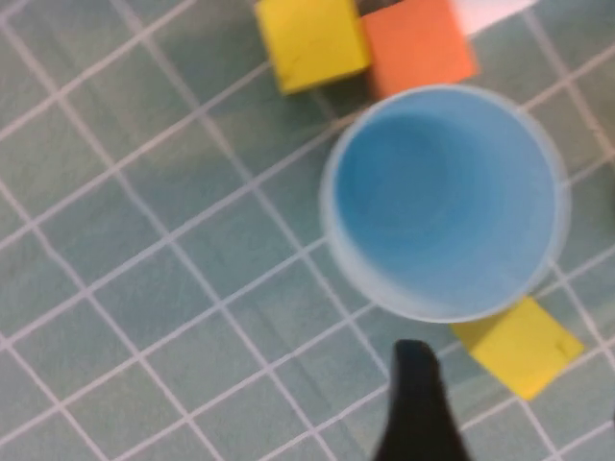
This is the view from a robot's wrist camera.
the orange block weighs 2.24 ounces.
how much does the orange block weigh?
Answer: it weighs 2.24 ounces.
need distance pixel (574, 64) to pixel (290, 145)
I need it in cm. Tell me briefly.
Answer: The distance separating pixel (574, 64) and pixel (290, 145) is roughly 12.9 cm.
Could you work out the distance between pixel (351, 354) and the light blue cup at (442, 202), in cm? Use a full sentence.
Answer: A straight line from pixel (351, 354) to the light blue cup at (442, 202) would be 8.4 cm long.
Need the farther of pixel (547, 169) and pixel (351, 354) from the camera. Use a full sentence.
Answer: In terms of distance to the camera, between pixel (547, 169) and pixel (351, 354) the larger belongs to pixel (351, 354).
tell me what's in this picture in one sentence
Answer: a light blue cup sits on a grid-lined grey-green surface with yellow and orange blocks around it, and a dark blurry shape pokes in at the bottom.
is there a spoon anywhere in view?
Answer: no, no spoon here
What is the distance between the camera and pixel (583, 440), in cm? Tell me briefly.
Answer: Pixel (583, 440) appears at a camera distance of 29.2 cm.
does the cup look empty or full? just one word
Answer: empty
